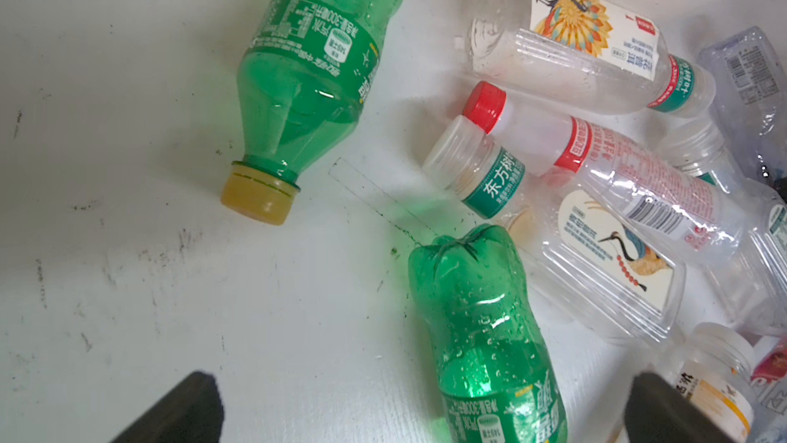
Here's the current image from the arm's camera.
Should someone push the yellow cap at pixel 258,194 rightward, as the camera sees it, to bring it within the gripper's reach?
yes
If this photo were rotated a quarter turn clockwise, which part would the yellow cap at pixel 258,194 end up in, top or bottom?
top
